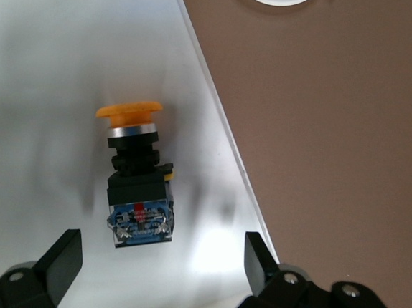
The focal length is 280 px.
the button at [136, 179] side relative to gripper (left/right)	left
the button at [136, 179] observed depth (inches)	6
